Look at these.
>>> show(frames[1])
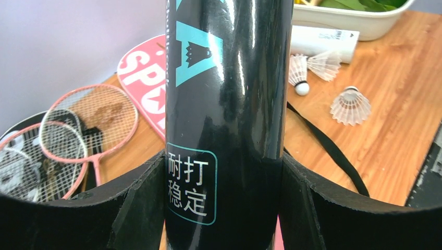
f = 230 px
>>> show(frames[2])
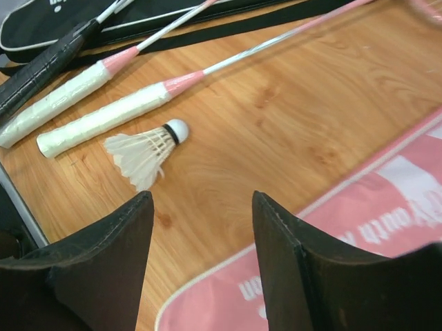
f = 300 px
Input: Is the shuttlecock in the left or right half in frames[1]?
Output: Right.
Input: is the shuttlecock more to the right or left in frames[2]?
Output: Left.
